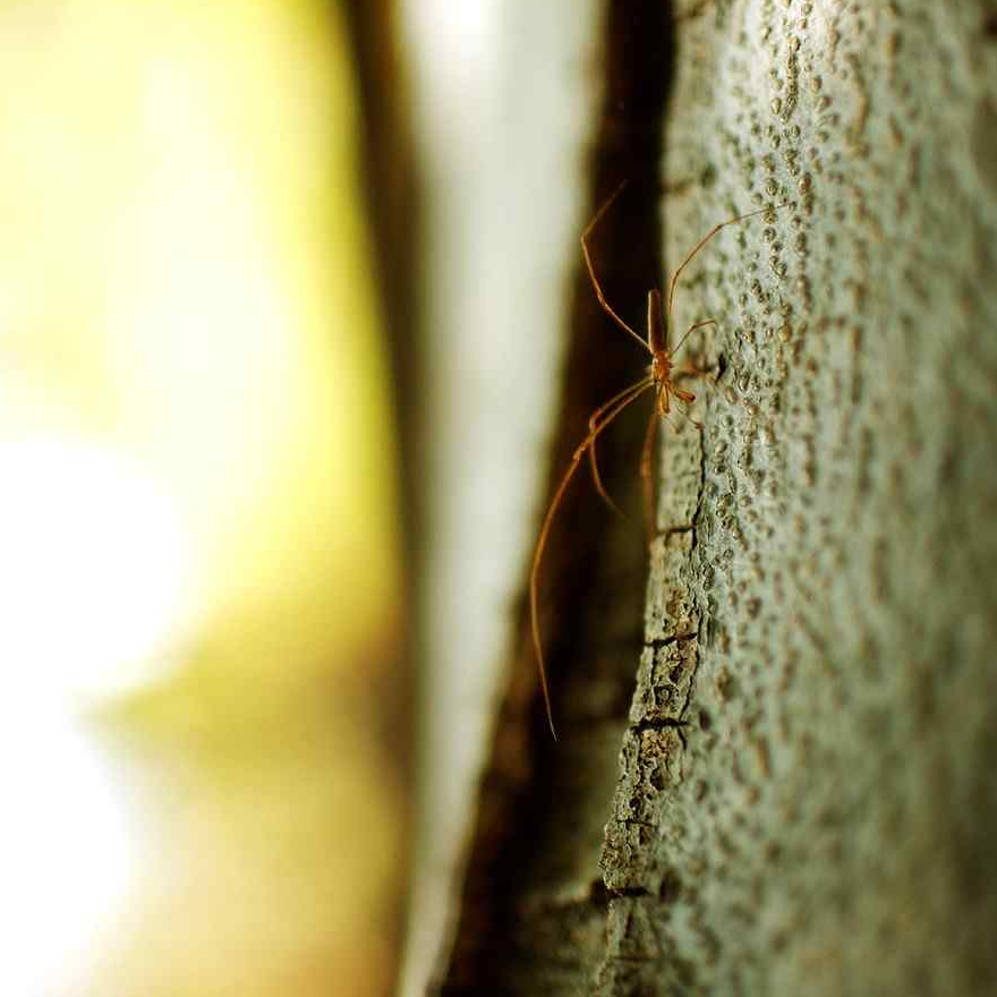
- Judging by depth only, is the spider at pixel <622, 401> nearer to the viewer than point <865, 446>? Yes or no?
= No
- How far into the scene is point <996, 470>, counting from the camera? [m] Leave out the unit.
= 0.138
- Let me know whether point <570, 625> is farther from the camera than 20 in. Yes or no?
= No
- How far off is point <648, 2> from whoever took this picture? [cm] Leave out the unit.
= 20.8
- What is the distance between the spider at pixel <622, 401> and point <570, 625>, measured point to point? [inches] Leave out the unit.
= 1.2
